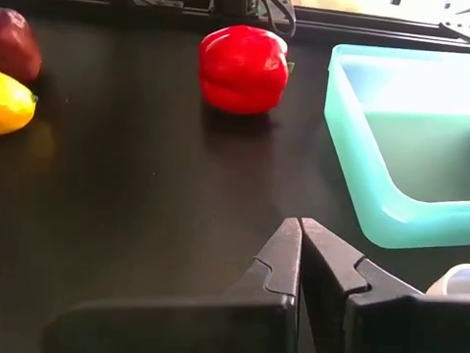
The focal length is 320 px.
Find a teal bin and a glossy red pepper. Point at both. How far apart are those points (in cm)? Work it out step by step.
Teal bin: pixel (426, 170), depth ≈ 30.0 cm
Glossy red pepper: pixel (243, 50), depth ≈ 27.3 cm
Difference in the image plane ≈ 19.9 cm
Depth difference = 30.0 - 27.3 = 2.7 cm
Distance = √(difference in the image plane² + depth difference²) = √(19.9² + 2.7²) = 20.1 cm
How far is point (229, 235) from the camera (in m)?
0.227
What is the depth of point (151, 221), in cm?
22.6
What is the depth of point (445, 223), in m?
0.199
